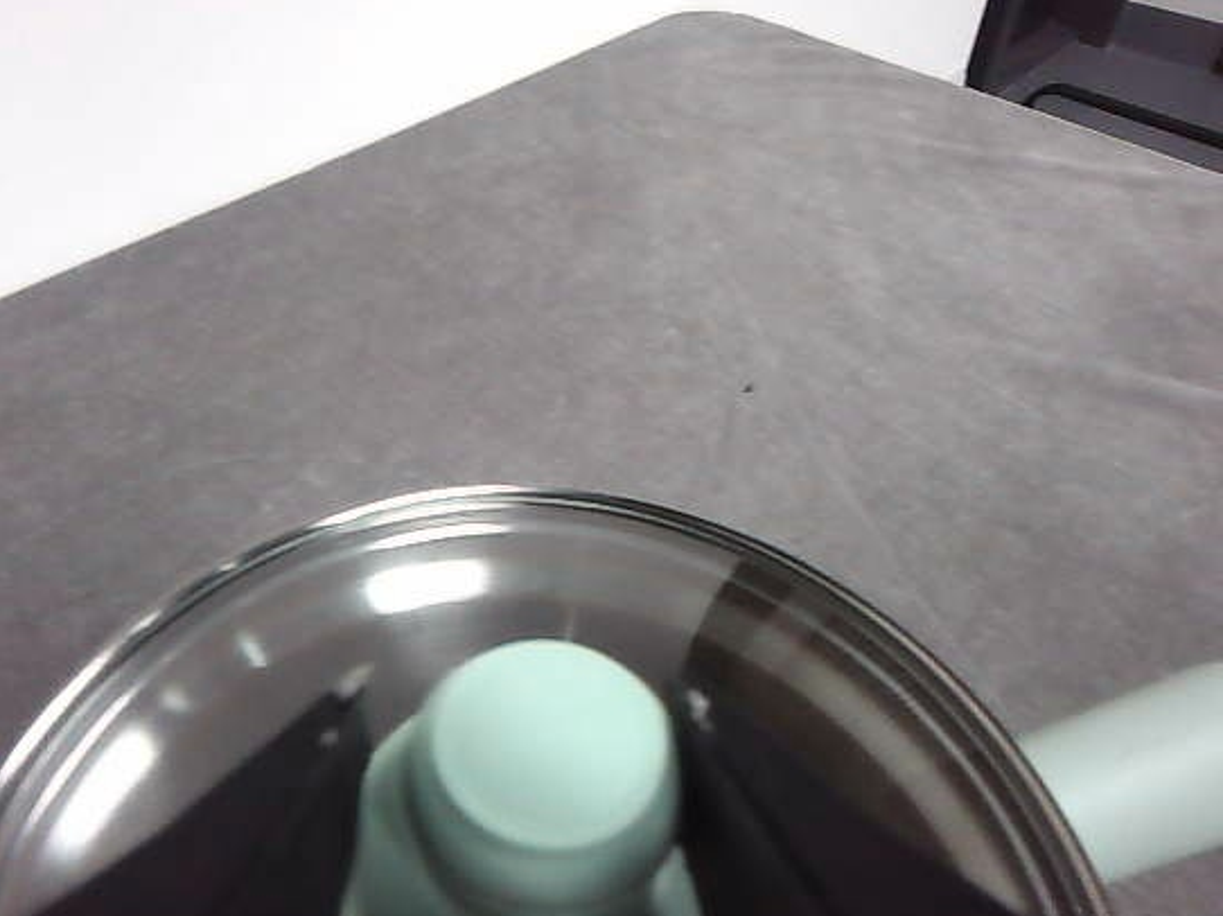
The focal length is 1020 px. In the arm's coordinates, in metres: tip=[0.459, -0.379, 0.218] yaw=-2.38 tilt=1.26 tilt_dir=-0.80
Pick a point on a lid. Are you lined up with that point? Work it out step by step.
Lid: at (407, 585)
Spot straight below the gripper: (526, 709)
Offset right in the picture ~ -0.023 m
Offset up in the picture ~ 0.055 m
Picture right, in the arm's axes = (cos(yaw), sin(yaw)) = (cos(-2.38), sin(-2.38)) = (-0.724, -0.690)
Picture up, in the arm's axes = (-sin(yaw), cos(yaw)) = (0.690, -0.724)
Move = offset right * picture right + offset up * picture up = -0.023 * (-0.724, -0.690) + 0.055 * (0.690, -0.724) = (0.055, -0.024) m
Target = tip + move = (0.459, -0.379) + (0.055, -0.024) = (0.514, -0.403) m
Distance to move = sqrt(0.055**2 + (-0.024)**2) = 0.060 m
Lined up (within 0.02 m)? 0.060 >= 0.02, so no
